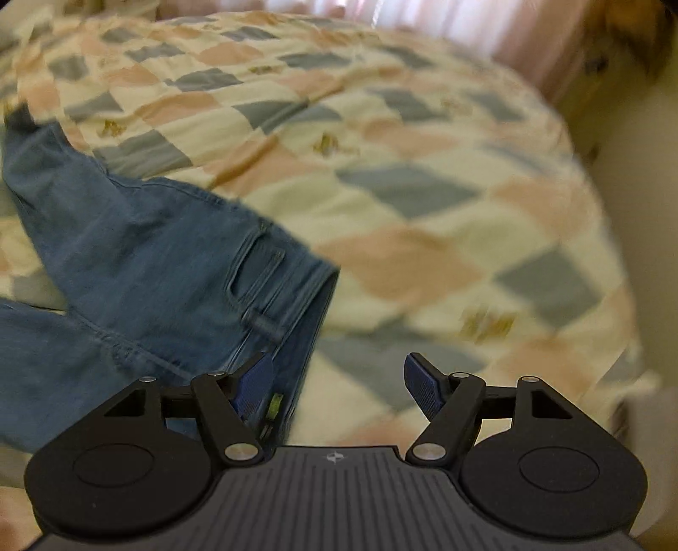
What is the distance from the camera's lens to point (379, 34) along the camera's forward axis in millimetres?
739

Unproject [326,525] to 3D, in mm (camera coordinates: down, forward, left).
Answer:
(38, 39, 1)

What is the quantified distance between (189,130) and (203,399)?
50.7 cm

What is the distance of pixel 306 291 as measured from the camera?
0.361m

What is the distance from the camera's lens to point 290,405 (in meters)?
0.291

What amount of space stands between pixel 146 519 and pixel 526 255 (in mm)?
494

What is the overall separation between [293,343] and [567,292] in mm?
415

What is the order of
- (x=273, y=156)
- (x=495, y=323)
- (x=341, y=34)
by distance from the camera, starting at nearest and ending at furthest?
1. (x=495, y=323)
2. (x=273, y=156)
3. (x=341, y=34)

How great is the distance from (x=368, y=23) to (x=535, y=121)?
1.028 metres

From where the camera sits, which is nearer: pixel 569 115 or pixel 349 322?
pixel 349 322

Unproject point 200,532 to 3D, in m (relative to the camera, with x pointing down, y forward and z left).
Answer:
(0.038, 0.034, 0.021)

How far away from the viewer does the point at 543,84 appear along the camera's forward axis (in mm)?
1200

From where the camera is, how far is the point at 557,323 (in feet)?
1.280

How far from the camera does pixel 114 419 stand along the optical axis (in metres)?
0.058

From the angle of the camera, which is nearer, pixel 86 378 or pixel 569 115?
pixel 86 378

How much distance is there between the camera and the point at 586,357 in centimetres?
38.4

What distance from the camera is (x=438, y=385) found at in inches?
3.72

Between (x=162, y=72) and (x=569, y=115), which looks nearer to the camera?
(x=162, y=72)

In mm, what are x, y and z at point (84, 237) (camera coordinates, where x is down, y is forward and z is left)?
(-65, 331, 340)

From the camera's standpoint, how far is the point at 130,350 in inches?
11.18

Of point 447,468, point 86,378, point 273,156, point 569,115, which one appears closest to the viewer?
point 447,468

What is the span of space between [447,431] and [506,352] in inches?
14.85

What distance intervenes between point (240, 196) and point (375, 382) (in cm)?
29.7
